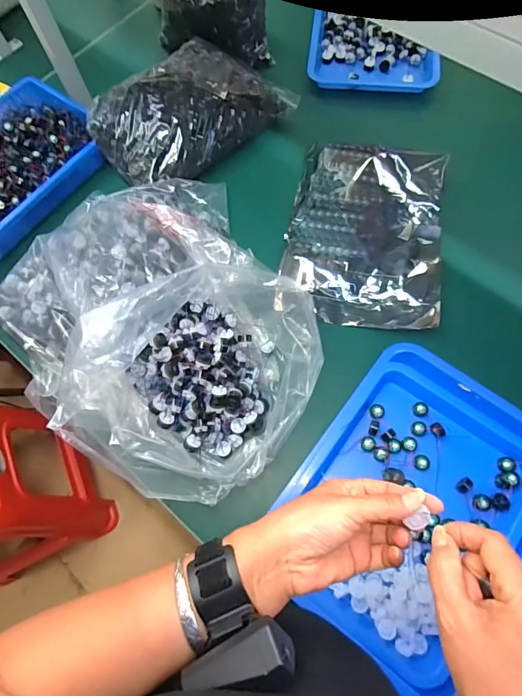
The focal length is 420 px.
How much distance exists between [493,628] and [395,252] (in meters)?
0.557

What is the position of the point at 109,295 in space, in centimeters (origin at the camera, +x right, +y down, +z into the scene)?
(-20.1, -7.0, 55.5)

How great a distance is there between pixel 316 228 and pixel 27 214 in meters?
0.522

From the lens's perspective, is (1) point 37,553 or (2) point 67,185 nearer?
(2) point 67,185

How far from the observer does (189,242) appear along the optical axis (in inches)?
24.92

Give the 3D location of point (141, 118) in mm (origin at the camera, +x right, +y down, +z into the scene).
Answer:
(-209, -402, 731)

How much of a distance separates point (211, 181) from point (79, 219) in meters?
0.261

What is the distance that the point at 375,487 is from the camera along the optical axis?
34.6 cm

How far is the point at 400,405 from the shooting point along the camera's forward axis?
0.623 meters

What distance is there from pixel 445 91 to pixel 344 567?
0.912 metres

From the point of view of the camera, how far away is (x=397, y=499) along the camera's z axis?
1.037 feet

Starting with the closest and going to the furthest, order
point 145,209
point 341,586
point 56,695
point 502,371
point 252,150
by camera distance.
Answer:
point 56,695 < point 341,586 < point 145,209 < point 502,371 < point 252,150

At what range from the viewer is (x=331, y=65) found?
88.4 centimetres

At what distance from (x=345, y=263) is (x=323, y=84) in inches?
18.08

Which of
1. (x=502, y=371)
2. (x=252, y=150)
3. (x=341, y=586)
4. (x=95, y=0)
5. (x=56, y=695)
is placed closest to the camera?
(x=56, y=695)

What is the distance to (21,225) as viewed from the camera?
75.9 cm

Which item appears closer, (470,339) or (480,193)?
(470,339)

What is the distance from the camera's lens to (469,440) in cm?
59.2

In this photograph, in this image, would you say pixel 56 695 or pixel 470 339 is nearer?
pixel 56 695

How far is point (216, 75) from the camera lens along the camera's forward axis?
2.496 feet

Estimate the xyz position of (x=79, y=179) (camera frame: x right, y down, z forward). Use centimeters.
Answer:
(-34.7, -32.2, 79.7)

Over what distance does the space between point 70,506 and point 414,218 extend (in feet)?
3.693

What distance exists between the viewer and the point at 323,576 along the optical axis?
30.4 cm
